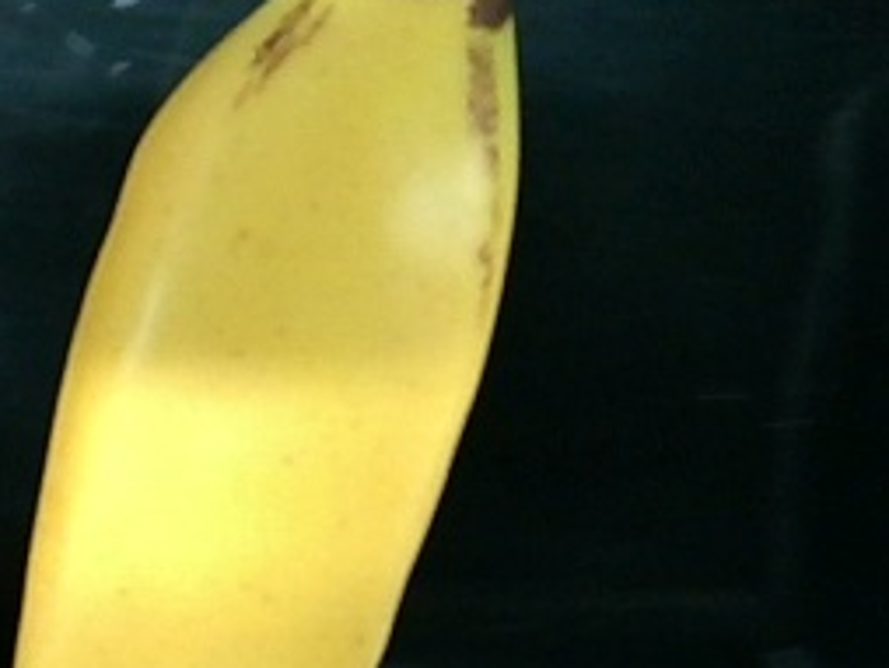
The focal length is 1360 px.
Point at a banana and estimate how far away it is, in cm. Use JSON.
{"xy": [257, 585], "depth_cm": 11.7}
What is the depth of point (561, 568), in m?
0.312
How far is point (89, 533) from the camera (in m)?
0.116
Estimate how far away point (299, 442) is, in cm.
11.3
